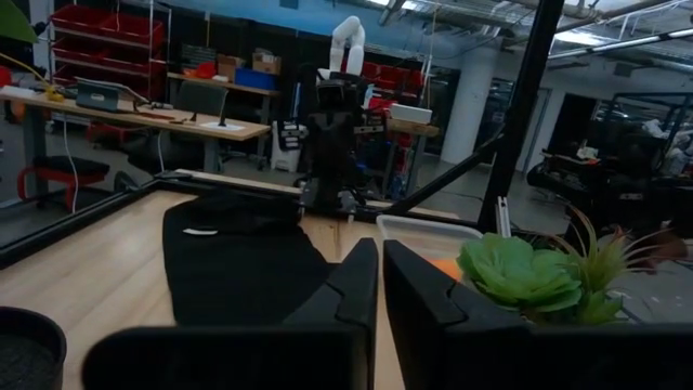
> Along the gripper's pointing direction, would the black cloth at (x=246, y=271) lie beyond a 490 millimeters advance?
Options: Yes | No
No
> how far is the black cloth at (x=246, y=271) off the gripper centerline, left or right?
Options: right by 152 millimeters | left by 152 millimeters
left by 152 millimeters
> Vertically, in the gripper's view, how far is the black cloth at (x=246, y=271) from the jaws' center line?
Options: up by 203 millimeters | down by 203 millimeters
down by 203 millimeters
